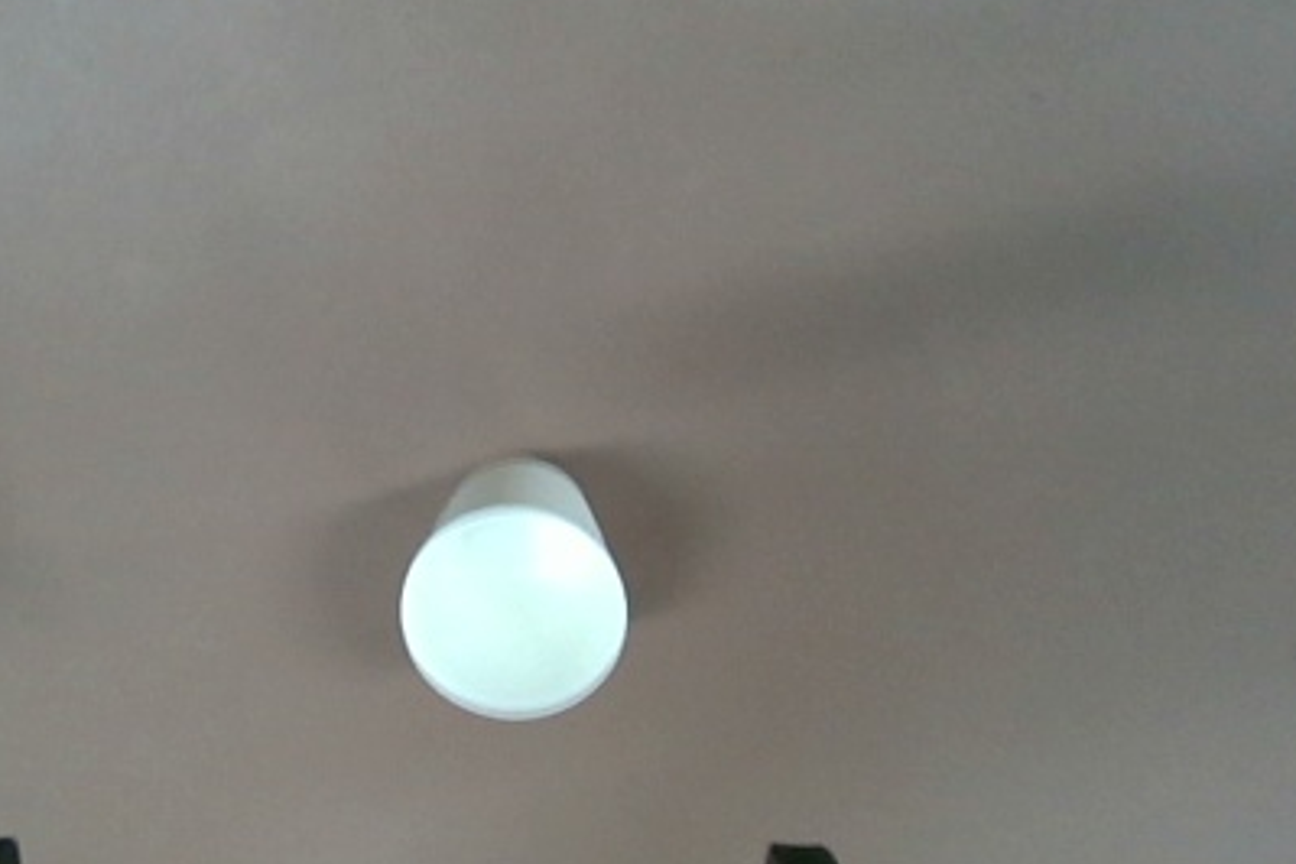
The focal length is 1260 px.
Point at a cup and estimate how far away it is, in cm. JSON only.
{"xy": [514, 599], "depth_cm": 42.7}
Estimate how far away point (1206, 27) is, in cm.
44.3
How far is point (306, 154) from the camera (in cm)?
46.9
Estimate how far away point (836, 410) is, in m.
0.491
